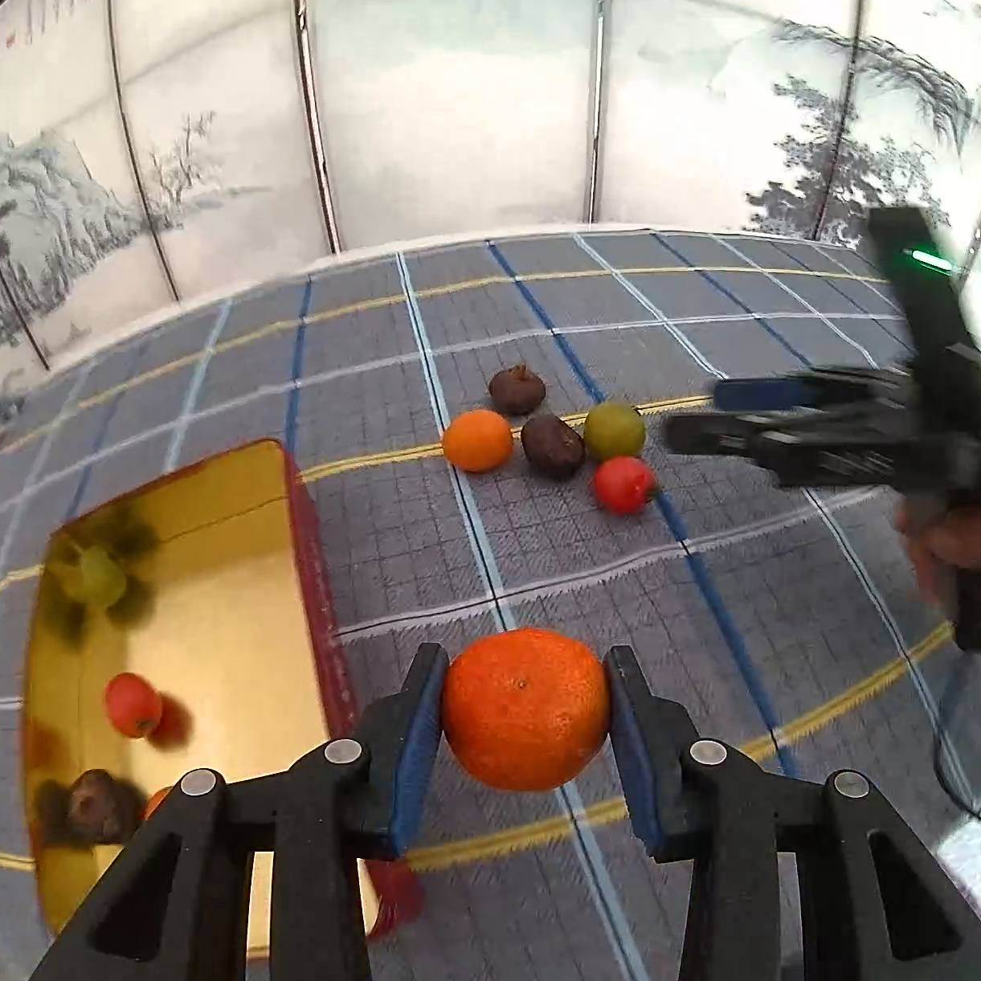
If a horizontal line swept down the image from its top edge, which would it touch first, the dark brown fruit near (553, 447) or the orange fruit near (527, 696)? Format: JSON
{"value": "the dark brown fruit"}

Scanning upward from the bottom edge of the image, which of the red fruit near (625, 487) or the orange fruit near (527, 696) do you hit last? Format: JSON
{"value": "the red fruit"}

